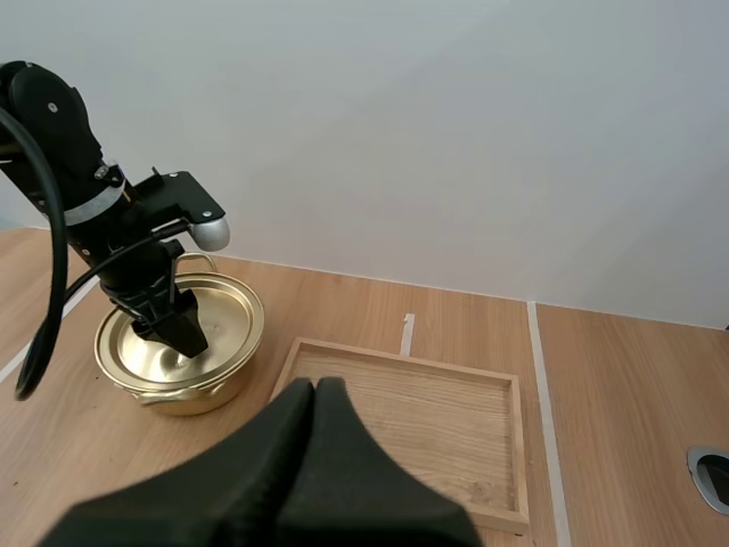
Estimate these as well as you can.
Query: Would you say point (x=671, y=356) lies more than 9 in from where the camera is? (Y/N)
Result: Y
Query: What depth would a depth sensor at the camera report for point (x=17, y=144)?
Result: 10.3 in
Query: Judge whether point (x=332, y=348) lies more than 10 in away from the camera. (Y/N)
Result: Y
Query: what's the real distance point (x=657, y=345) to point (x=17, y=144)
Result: 26.7 in
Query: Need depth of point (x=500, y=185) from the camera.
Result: 20.2 in
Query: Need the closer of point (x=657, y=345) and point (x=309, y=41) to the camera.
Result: point (x=309, y=41)
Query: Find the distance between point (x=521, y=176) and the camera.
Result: 19.8 in
